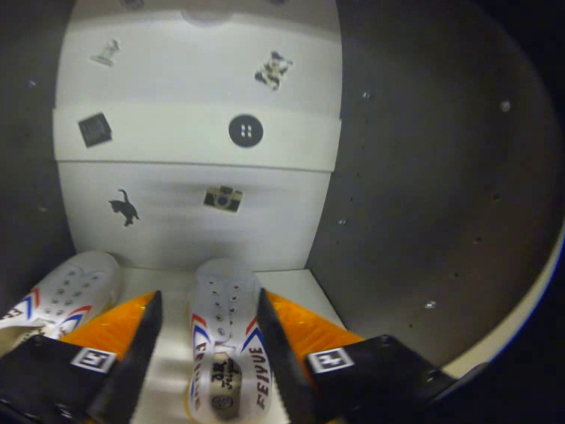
dist the sticker-dotted white back panel at 195,138 to the household shoe cabinet at 403,169?
Answer: Around 214 mm
Find the distance between the spot at 174,72 and the spot at 361,87.
Answer: Around 205 mm
Give me the range from the camera to the spot at 361,87.
Answer: Around 227 mm
